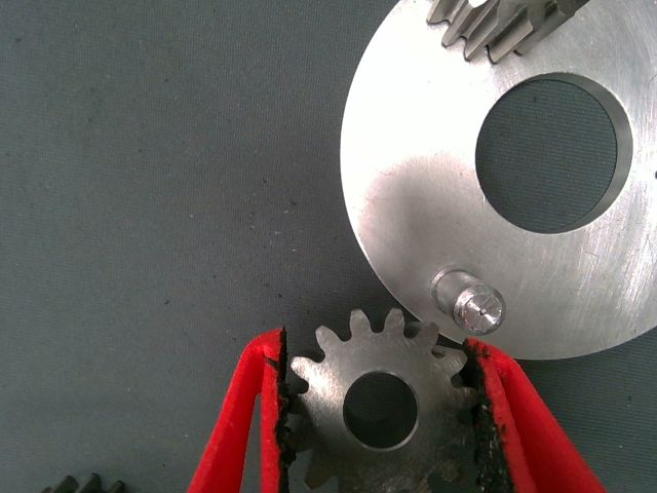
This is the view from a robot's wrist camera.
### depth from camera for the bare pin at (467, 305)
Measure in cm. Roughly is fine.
12 cm or so.

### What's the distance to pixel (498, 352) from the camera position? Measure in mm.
Close to 82 mm.

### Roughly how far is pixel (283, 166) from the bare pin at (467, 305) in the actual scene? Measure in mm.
Around 75 mm, point to point.

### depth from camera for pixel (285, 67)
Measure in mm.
134 mm from the camera.

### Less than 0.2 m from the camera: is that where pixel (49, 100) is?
yes

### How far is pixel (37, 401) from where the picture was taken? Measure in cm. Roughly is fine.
The depth is 15 cm.

